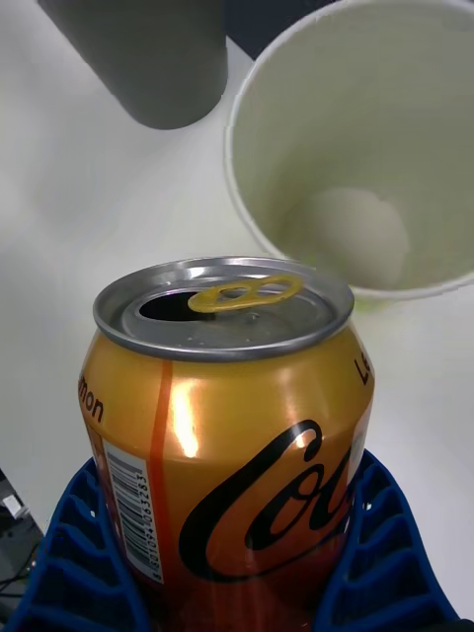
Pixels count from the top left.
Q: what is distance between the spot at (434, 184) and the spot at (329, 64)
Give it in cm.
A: 16.2
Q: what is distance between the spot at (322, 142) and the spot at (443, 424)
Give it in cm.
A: 34.6
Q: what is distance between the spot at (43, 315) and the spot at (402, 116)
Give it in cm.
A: 48.3
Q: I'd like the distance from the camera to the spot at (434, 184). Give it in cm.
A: 37.6
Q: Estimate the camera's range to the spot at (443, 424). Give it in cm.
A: 45.3
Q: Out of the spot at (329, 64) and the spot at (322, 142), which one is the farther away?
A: spot at (322, 142)
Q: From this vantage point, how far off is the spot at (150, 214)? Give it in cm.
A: 53.1
